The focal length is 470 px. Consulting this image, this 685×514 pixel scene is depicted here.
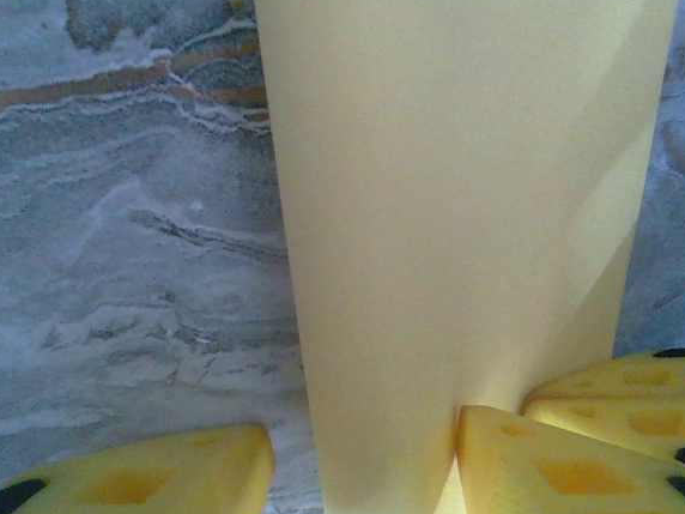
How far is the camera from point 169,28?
0.060m

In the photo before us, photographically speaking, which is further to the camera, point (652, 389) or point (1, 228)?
point (652, 389)

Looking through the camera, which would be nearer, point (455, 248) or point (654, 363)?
point (455, 248)

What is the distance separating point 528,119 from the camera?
0.085 meters

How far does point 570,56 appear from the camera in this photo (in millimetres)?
85

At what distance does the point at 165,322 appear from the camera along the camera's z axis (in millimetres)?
74

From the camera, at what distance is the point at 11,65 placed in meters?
0.055

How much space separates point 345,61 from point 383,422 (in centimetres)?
6.2

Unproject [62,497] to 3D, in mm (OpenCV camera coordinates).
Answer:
(-36, 31, 60)

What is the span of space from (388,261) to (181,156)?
3.6 cm

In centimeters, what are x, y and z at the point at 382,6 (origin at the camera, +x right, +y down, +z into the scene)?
(0.6, -3.5, 6.5)

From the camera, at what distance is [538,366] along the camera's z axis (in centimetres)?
11.2

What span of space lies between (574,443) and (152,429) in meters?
0.069

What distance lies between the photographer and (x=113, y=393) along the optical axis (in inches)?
2.93

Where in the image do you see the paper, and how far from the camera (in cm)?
[456,210], 8.3 cm

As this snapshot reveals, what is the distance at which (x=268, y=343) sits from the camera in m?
0.083

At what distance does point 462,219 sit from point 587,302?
49mm

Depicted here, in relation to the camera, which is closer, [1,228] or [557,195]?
[1,228]
